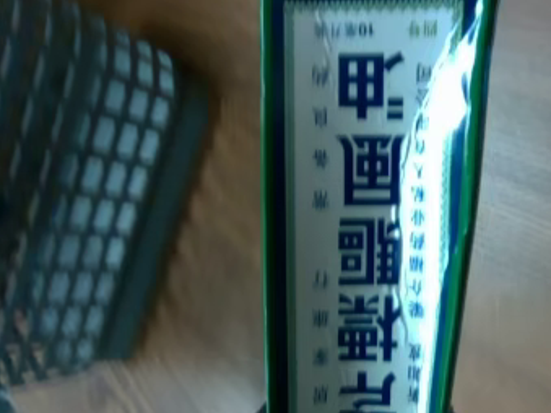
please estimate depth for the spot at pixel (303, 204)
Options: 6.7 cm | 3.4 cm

6.7 cm

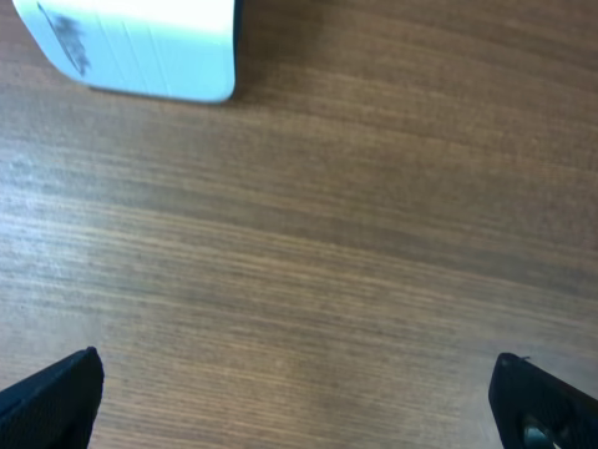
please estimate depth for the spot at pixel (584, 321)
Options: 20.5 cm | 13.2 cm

20.5 cm

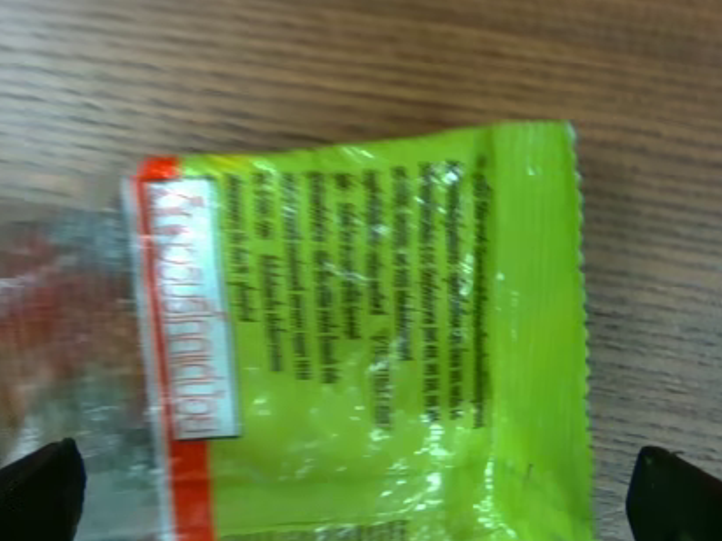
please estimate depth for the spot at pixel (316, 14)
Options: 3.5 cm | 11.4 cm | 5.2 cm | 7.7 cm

11.4 cm

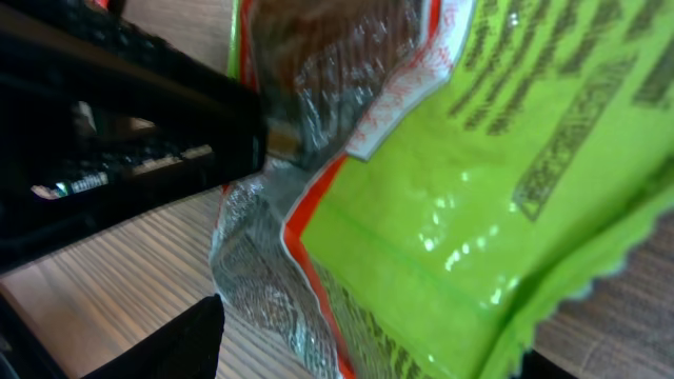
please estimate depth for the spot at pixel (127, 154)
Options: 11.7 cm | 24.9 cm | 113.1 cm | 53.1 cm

11.7 cm

